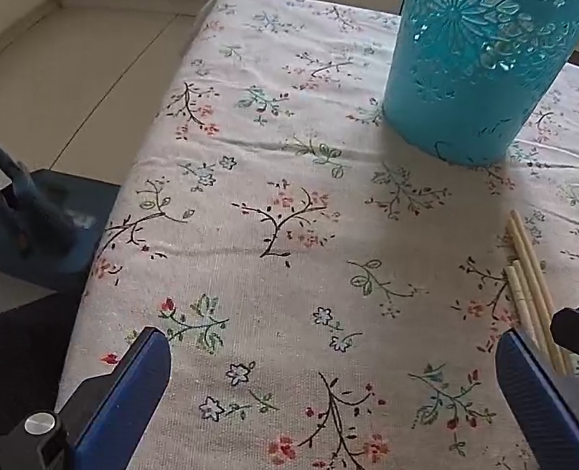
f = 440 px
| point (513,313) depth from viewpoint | 21.1 cm. |
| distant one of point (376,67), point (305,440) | Point (376,67). |
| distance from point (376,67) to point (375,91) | 4.2 cm. |
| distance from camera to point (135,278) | 18.9 cm. |
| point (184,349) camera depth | 17.2 cm. |
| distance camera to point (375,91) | 32.3 cm. |
